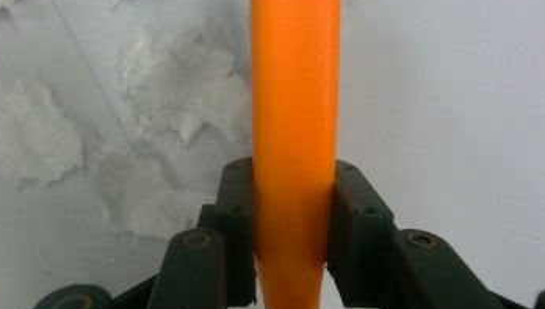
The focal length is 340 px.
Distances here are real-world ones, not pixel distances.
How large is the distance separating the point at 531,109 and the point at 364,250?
0.193 meters

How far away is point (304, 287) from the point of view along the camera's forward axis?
9.4cm

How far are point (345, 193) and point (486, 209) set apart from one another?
0.154m

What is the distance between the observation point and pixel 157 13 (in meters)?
0.176

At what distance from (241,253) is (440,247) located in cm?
4.2

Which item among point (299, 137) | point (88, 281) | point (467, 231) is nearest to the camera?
point (299, 137)

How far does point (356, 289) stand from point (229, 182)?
1.62 inches

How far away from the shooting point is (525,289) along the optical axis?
197 millimetres

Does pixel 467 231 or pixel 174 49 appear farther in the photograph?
pixel 467 231

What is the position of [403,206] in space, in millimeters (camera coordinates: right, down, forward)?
(72, 29, 189)

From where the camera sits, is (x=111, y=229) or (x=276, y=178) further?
(x=111, y=229)

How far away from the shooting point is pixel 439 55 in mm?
201

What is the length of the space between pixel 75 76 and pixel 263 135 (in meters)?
0.129

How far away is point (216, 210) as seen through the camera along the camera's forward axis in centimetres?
7.6

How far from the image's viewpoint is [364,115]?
0.622 feet

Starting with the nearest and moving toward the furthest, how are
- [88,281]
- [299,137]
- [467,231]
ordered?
[299,137] < [88,281] < [467,231]

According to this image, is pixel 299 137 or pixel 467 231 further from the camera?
pixel 467 231

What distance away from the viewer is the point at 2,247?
6.06 inches

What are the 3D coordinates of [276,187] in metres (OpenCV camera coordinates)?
(0.001, 0.009, 0.089)

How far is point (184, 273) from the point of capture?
0.196 feet

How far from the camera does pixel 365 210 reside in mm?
78

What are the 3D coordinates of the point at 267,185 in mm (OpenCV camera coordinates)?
(-2, 8, 90)

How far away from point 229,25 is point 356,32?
70 mm
